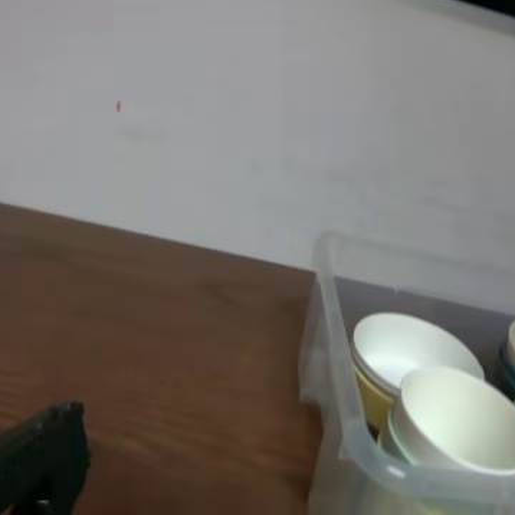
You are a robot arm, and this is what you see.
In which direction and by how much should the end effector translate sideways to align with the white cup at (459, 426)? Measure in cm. right 9.6 cm
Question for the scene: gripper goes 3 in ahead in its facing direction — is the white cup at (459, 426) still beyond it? yes
